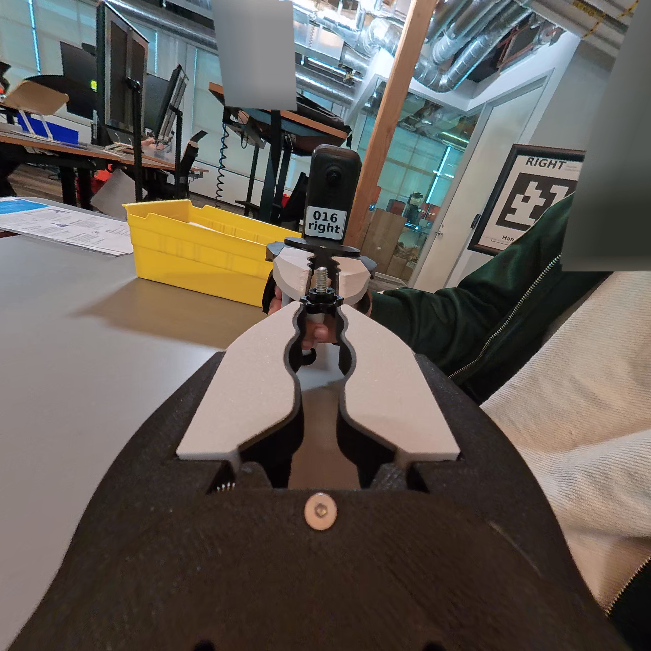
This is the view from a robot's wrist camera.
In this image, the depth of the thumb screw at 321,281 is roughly 5.7 inches.
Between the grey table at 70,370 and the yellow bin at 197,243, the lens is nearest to the grey table.
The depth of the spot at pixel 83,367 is 9.3 inches.
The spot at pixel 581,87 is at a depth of 89.8 inches.
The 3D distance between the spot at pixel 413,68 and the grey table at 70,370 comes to 126.6 inches.
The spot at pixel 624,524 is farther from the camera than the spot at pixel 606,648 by 5.8 inches.
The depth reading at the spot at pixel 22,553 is 5.1 inches.
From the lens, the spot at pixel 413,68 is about 91.9 inches away.
